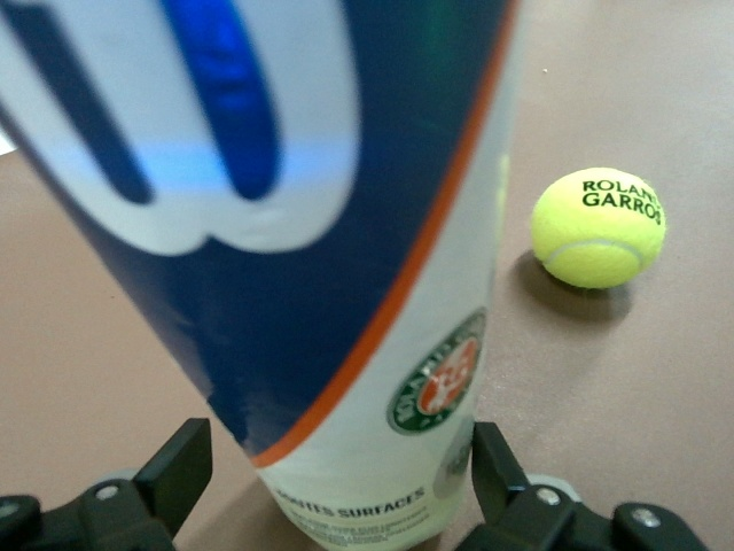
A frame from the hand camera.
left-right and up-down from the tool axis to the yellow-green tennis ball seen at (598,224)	Right: 0.124m, then up: 0.085m.
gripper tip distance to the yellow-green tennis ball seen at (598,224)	0.164m.
